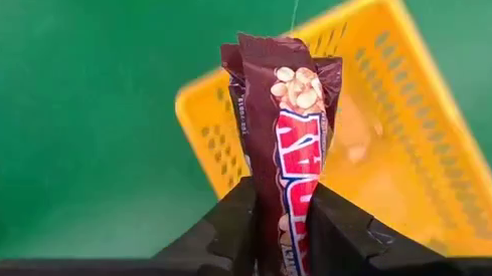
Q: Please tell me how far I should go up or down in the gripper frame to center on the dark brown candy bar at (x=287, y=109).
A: Up by 3.3 cm
